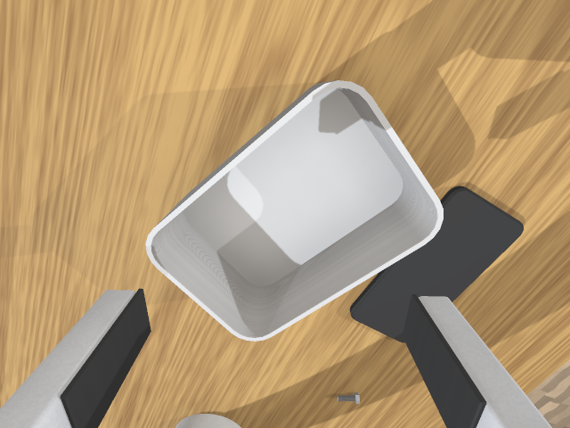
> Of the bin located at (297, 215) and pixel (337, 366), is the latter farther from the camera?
Yep.
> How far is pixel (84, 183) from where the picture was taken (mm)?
Approx. 239 mm.
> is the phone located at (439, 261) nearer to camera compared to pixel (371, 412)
Yep.
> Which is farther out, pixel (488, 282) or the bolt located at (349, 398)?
The bolt located at (349, 398).
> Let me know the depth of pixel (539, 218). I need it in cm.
Approx. 24.0 cm.
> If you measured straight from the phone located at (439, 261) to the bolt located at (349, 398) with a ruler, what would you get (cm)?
Approx. 18.8 cm.
